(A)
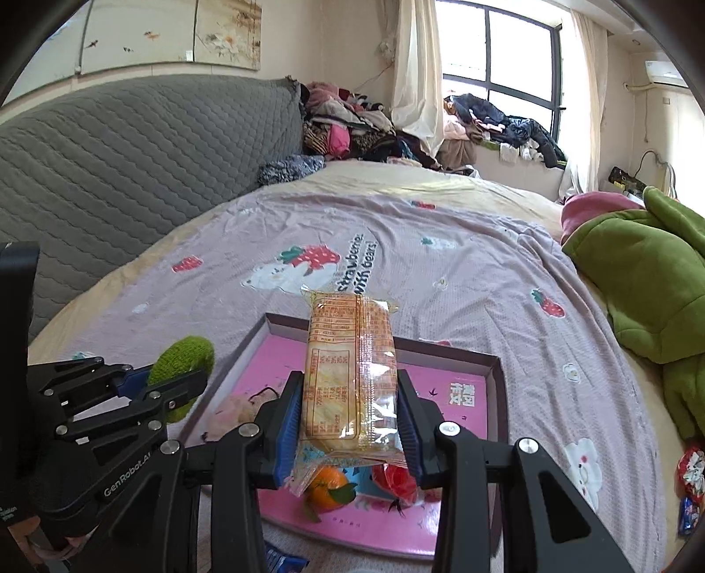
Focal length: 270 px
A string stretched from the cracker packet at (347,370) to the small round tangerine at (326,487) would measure five inches.
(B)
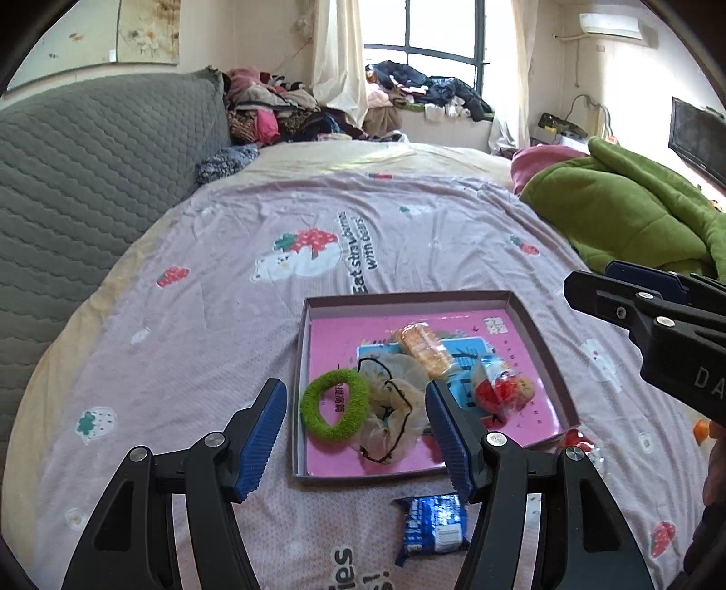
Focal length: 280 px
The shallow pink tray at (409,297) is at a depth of fourteen inches.
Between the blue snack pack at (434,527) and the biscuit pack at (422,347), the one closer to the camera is the blue snack pack.
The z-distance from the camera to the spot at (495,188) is twenty-eight inches.
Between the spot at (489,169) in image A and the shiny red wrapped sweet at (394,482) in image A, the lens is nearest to the shiny red wrapped sweet at (394,482) in image A.
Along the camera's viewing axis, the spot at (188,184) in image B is thirty-four inches out.
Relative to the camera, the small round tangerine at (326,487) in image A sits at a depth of seven inches.
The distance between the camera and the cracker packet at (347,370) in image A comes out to four inches.
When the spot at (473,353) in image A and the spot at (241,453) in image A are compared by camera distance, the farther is the spot at (473,353) in image A.
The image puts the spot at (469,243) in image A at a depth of twenty-one inches.
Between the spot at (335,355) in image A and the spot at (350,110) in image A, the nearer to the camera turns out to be the spot at (335,355) in image A.
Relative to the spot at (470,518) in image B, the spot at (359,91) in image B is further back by sixty-two inches.
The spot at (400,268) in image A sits eighteen inches from the camera.
